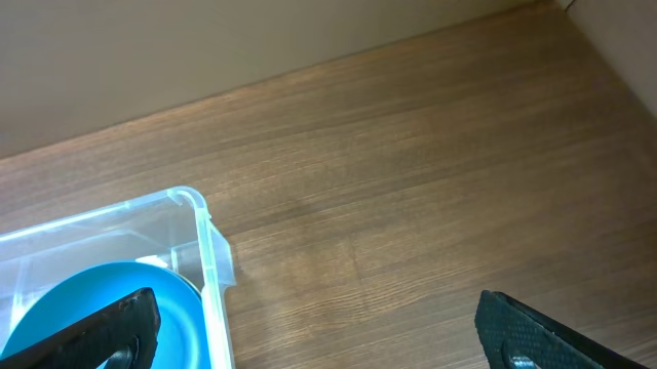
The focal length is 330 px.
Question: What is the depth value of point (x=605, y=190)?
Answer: 17.5in

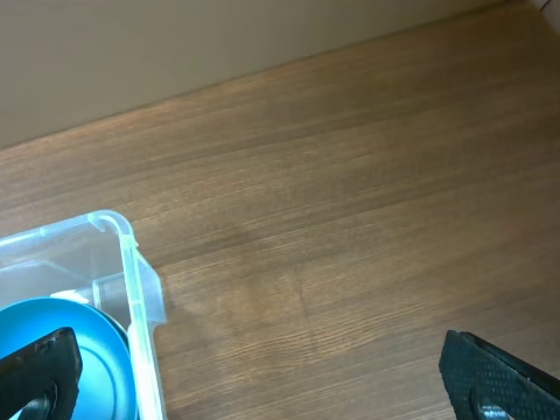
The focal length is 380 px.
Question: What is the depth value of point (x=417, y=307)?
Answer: 16.5in

